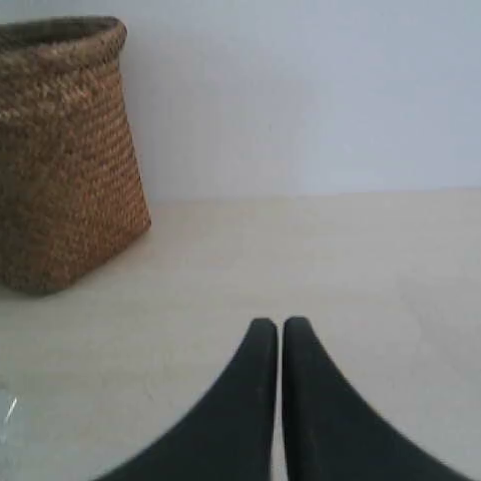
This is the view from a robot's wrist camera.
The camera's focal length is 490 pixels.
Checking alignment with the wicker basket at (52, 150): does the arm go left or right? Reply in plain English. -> In this image, the wicker basket at (52, 150) sits on the gripper's left.
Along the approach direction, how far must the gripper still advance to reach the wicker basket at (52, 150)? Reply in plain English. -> Along where the gripper points, the separation between its tips and the wicker basket at (52, 150) is 0.334 metres.
